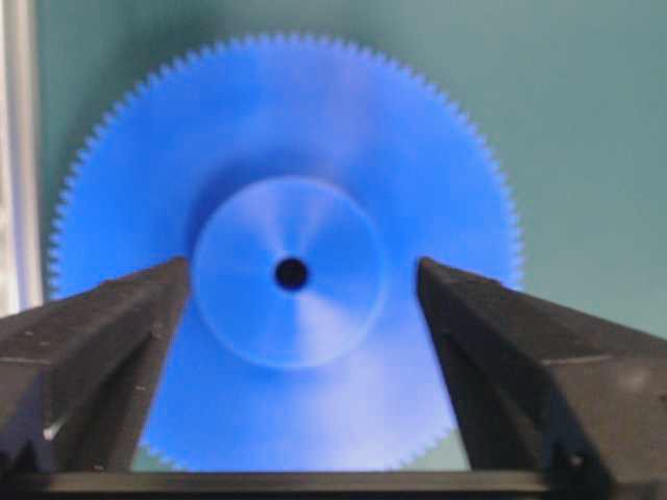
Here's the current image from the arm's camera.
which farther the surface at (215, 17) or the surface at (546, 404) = The surface at (215, 17)
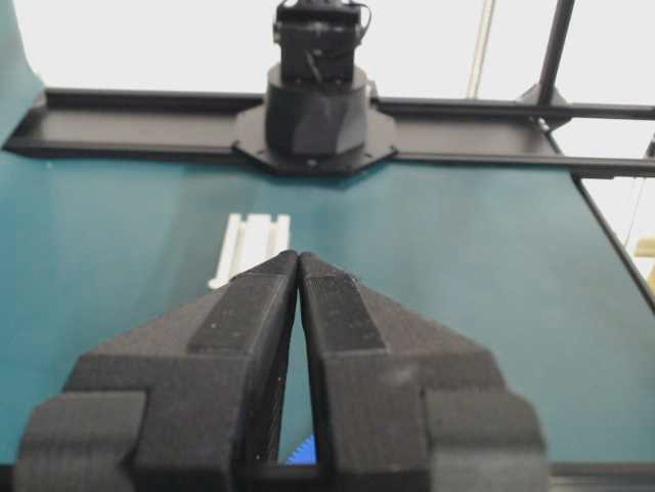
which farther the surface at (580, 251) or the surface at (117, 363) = The surface at (580, 251)
